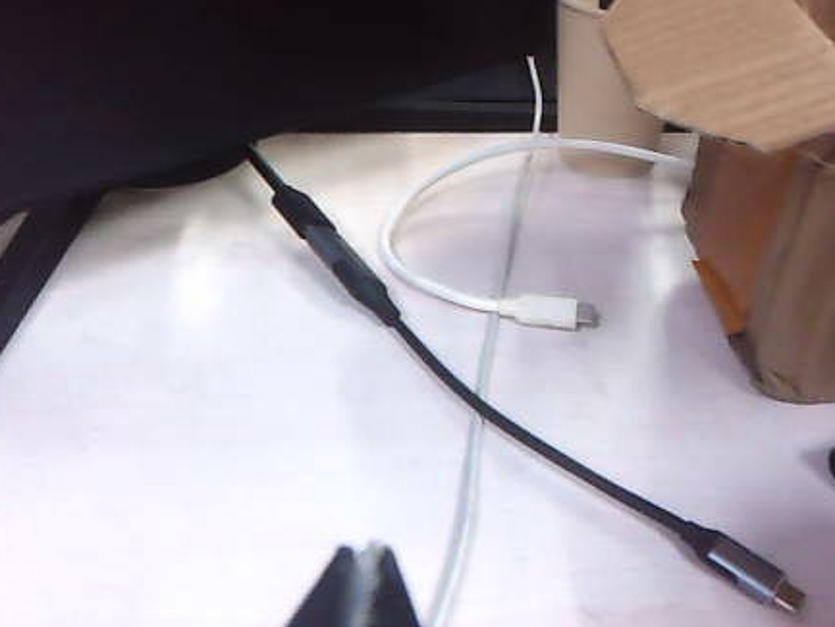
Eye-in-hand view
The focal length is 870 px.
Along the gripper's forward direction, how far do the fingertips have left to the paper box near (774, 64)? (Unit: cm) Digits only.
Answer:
17.9
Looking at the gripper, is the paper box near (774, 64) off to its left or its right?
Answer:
right
